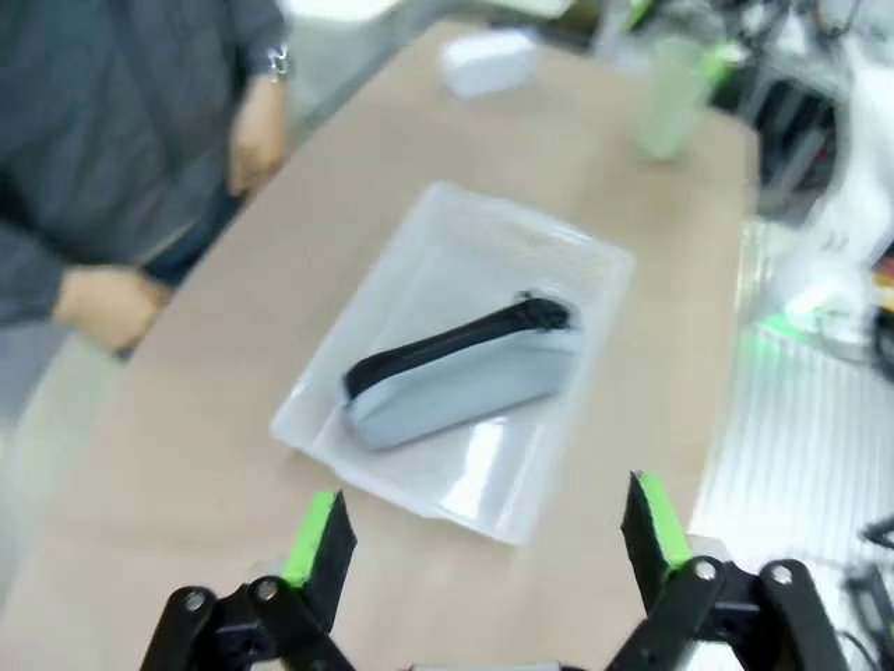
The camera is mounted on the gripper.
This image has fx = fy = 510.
What's the span of the pouch at <510, 357> along its longest direction? (Unit: cm)
Answer: 20.6 centimetres
Depth estimate for the pouch at <510, 357>, please. (Unit: cm)
Answer: 41.2 centimetres
